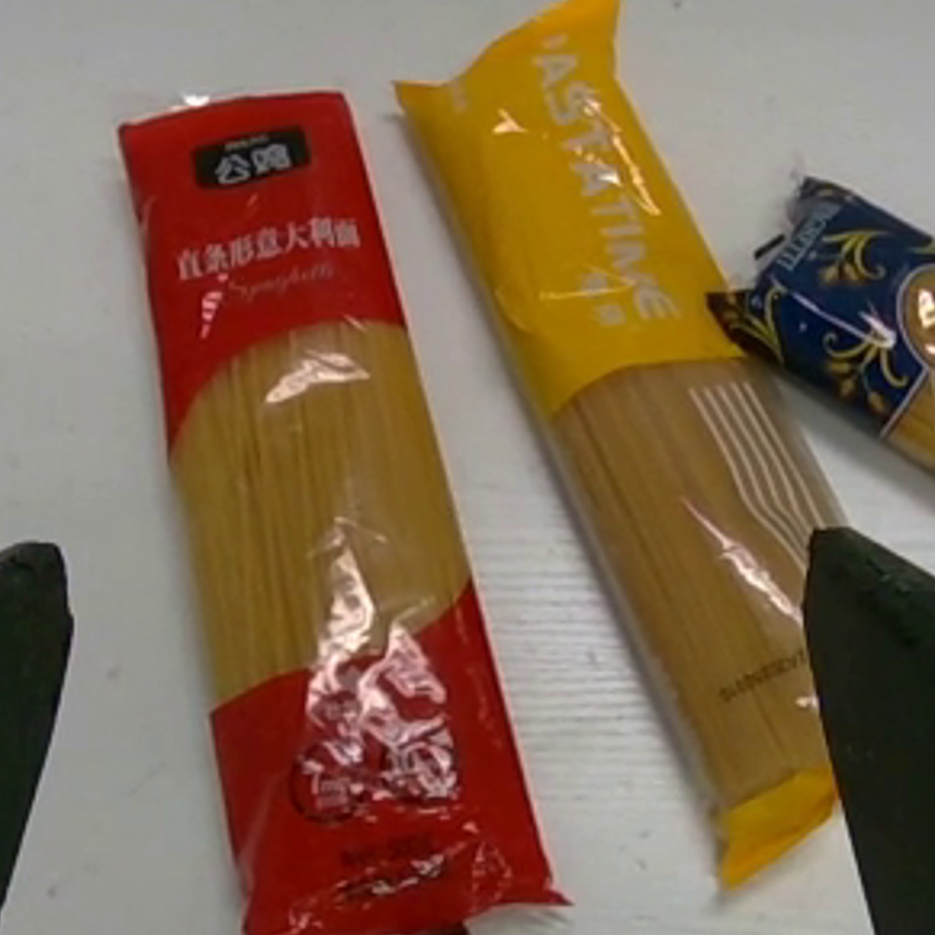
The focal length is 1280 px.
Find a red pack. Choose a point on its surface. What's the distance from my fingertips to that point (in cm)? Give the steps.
Where the fingertips would meet: pixel (434, 562), depth: about 14.9 cm
Red pack: pixel (377, 798), depth: about 33.7 cm
Forward = object depth - fingertip depth = 33.7 - 14.9 = 18.8 cm
Right of the fingertips: about -2.2 cm
Down from the fingertips: about 8.7 cm
Distance = sqrt(forward^2 + right^2 + down^2) = sqrt(18.8^2 + (-2.2)^2 + 8.7^2) = 20.8 cm
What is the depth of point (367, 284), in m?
0.417
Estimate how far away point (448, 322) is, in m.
0.444
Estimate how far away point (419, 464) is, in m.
0.390
